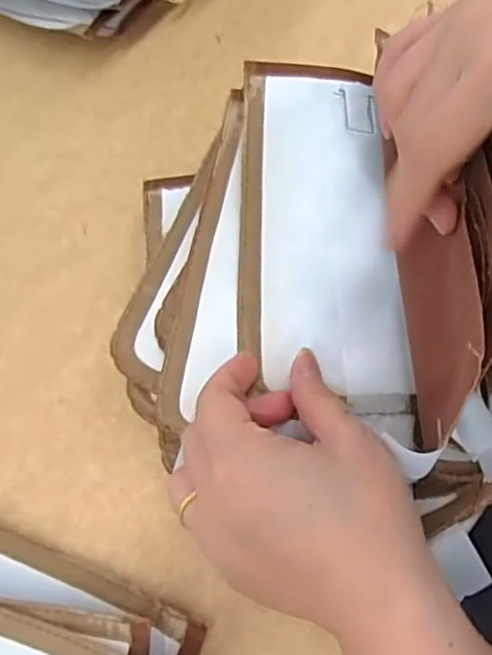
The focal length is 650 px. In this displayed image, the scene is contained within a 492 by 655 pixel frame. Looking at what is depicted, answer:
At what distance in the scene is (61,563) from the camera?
34.4cm

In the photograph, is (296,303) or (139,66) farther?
(139,66)

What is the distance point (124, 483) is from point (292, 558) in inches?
5.49

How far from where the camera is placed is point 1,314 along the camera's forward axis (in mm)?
405

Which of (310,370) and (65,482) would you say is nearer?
(310,370)

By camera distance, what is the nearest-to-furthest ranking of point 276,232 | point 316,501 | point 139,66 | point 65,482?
point 316,501 < point 276,232 < point 65,482 < point 139,66

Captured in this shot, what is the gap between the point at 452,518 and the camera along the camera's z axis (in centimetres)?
31.3

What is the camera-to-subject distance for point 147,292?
1.128 ft

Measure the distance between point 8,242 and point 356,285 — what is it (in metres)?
0.23

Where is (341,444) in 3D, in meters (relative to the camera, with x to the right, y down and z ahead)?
(0.039, 0.046, 0.260)

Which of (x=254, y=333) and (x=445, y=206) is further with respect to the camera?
(x=254, y=333)

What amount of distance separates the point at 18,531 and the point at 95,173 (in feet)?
0.71

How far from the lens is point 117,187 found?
426 millimetres

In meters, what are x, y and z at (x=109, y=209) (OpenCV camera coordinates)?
(-0.083, -0.076, 0.423)

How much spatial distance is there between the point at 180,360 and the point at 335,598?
13.2 cm

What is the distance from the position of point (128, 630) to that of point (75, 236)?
0.23m

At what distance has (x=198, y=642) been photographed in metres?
0.30

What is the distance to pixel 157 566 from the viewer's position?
338 millimetres

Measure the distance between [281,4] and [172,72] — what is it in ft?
0.31

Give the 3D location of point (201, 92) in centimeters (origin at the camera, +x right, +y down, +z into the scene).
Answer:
(-2.9, -16.0, 44.2)

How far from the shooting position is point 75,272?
410mm

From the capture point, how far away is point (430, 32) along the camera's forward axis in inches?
9.35

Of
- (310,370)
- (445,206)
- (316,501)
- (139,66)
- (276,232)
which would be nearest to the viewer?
(316,501)
